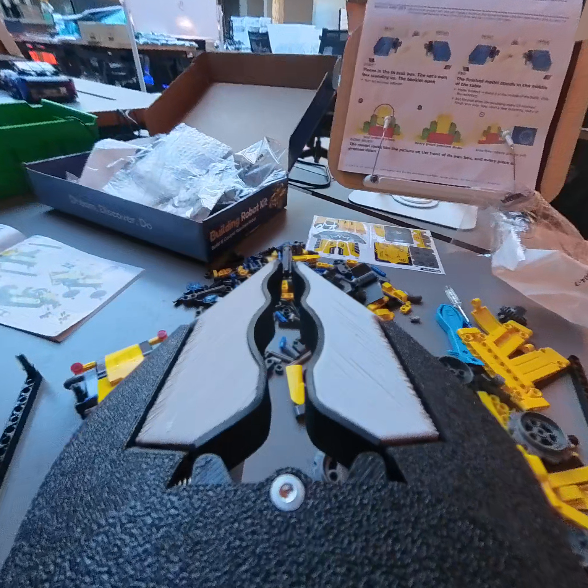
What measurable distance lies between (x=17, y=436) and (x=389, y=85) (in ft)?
1.895

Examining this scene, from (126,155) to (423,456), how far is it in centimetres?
54.0

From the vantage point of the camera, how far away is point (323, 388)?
75mm

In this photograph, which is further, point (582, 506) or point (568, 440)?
point (568, 440)

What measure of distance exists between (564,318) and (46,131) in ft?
2.565

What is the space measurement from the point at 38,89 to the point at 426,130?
906mm

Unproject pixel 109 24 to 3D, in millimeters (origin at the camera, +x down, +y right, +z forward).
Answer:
(-2205, -1520, 2524)

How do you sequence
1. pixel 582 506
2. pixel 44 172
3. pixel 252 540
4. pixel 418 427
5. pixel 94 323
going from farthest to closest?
1. pixel 44 172
2. pixel 94 323
3. pixel 582 506
4. pixel 418 427
5. pixel 252 540

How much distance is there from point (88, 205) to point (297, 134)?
1.083 ft

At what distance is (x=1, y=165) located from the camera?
476 mm

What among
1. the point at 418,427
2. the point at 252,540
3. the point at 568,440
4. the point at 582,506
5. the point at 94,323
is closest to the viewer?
the point at 252,540

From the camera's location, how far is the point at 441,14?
0.438 meters

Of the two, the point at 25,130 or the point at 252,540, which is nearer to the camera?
the point at 252,540

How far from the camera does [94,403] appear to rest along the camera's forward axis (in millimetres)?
210

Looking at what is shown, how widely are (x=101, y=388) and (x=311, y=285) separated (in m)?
0.173

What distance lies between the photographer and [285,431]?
9.10 inches

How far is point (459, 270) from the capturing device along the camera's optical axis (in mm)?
423

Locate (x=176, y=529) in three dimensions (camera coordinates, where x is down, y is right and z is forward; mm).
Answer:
(36, -18, 46)

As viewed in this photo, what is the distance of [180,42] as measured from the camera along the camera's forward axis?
293.1cm

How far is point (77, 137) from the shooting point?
1.773 feet

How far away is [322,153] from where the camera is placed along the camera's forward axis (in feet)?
2.573

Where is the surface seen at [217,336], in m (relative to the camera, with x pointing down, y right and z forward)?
(0.013, -0.023, 0.090)

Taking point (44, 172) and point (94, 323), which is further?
point (44, 172)
